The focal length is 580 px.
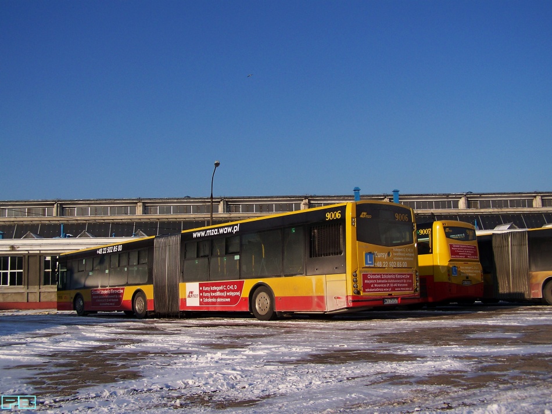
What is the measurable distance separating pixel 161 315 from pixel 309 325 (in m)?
9.09

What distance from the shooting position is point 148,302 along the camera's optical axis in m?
21.9

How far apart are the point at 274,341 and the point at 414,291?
7065 mm

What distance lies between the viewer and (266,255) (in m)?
17.0

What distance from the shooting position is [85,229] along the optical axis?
56062mm

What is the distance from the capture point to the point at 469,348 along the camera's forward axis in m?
8.29

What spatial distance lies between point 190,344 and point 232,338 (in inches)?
44.7

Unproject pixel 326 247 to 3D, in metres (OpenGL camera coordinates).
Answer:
(1.35, -1.06, -15.30)

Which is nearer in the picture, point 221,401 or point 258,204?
point 221,401

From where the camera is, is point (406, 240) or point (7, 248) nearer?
point (406, 240)

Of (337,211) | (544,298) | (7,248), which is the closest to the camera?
(337,211)

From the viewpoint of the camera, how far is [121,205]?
59.6 m

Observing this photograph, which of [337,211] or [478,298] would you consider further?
[478,298]

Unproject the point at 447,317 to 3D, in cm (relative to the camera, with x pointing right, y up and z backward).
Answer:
(464, -299, -1564)

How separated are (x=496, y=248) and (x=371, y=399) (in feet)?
64.1

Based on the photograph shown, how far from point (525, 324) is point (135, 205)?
168 feet

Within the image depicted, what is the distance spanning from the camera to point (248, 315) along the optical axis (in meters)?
20.6

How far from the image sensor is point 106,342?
36.7ft

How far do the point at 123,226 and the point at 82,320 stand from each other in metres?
36.9

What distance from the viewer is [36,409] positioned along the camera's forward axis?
5.24 metres

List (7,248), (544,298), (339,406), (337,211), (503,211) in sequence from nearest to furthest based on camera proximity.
(339,406), (337,211), (544,298), (7,248), (503,211)

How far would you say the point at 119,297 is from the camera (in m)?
23.6

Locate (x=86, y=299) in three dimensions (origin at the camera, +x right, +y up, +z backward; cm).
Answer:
(-858, -420, -2611)
